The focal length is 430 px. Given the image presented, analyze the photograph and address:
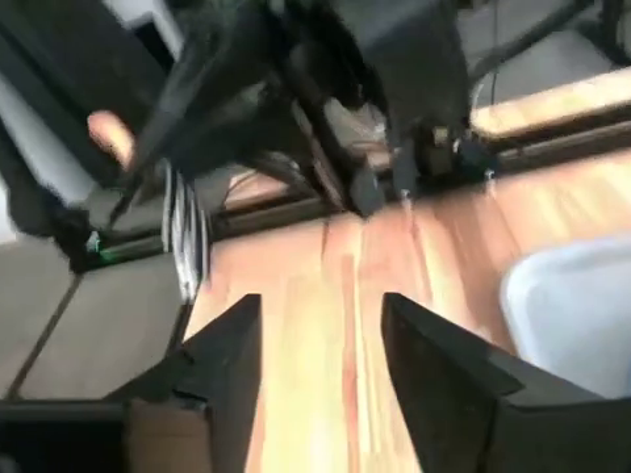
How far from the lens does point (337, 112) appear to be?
0.20 meters

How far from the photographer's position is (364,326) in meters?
0.47

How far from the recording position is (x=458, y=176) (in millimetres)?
577

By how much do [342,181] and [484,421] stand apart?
17.4 cm

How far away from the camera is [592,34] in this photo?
2391 millimetres

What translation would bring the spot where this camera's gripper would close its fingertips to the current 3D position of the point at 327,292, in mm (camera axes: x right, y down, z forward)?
(11, 50, 413)

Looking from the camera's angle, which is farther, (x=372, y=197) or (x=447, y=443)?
(x=372, y=197)

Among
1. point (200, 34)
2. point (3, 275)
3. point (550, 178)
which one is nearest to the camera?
point (200, 34)

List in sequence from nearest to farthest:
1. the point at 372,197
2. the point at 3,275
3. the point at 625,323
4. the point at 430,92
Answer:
the point at 430,92, the point at 372,197, the point at 625,323, the point at 3,275

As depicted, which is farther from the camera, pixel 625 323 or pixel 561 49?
pixel 561 49

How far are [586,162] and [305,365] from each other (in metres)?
0.42

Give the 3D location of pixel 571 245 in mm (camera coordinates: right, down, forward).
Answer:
(253, 9, 438)

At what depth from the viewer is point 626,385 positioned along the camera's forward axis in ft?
1.14

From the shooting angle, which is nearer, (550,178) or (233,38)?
(233,38)

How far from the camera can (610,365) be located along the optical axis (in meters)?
0.36

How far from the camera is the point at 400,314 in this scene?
9.3 centimetres

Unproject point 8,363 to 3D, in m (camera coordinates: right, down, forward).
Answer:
(-1.539, 0.636, 2.011)

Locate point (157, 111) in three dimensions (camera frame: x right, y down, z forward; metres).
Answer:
(-0.069, -0.055, 0.181)

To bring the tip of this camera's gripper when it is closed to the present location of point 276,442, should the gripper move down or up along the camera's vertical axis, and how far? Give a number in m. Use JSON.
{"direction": "down", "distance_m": 0.178}

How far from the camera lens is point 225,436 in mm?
66

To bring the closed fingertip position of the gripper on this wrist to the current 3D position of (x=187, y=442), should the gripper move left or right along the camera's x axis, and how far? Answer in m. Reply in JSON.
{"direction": "left", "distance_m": 0.018}

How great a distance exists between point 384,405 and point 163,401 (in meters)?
0.38

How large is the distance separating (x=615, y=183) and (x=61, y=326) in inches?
92.52

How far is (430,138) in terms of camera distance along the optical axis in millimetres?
559

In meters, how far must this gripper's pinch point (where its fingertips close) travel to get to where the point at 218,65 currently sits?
0.12

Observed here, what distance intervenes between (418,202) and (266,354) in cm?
28.6

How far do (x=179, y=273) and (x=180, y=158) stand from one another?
0.43m
